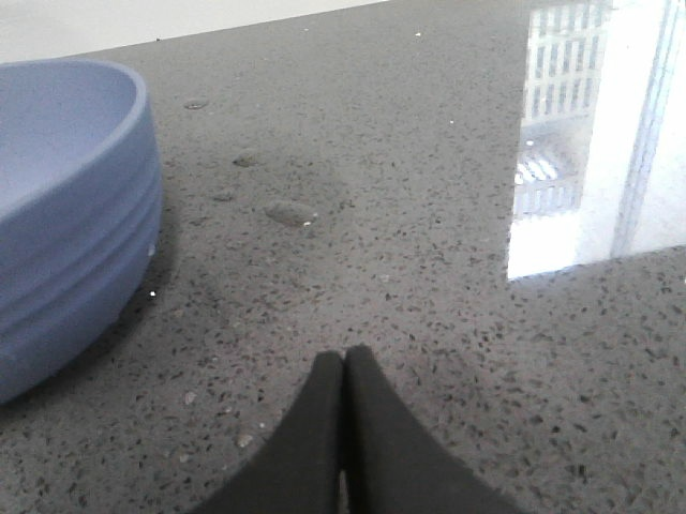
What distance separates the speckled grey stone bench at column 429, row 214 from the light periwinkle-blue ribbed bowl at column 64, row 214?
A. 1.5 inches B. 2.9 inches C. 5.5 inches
C.
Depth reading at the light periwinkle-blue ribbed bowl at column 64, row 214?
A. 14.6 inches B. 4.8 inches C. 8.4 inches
B.
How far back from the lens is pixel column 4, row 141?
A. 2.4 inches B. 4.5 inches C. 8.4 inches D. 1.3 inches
C.
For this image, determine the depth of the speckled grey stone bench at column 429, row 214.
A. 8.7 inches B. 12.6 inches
A.
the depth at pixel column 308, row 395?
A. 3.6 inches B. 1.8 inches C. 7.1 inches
A.
